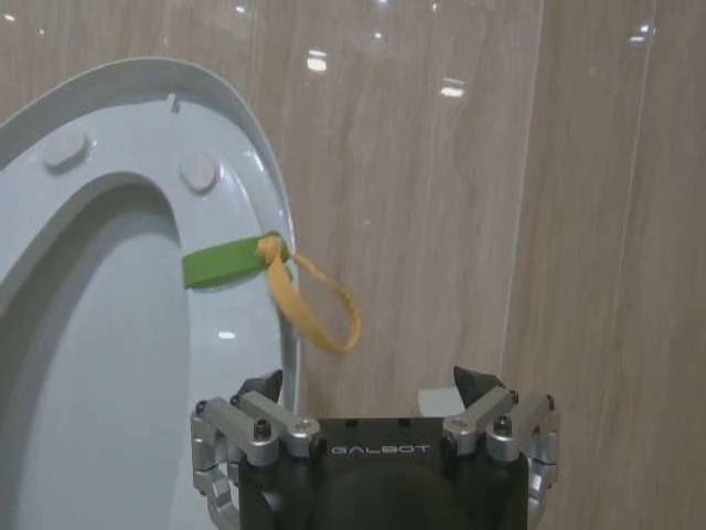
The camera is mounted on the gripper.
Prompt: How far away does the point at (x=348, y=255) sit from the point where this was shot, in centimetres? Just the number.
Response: 60.2

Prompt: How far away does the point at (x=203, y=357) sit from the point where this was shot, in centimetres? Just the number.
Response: 28.1

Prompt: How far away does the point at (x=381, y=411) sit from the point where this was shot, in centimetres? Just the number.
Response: 61.5

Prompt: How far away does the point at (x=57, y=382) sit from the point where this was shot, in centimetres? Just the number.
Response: 33.6

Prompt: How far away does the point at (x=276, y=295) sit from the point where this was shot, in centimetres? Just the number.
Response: 26.7

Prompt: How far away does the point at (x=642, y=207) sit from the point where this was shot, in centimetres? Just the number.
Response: 34.0

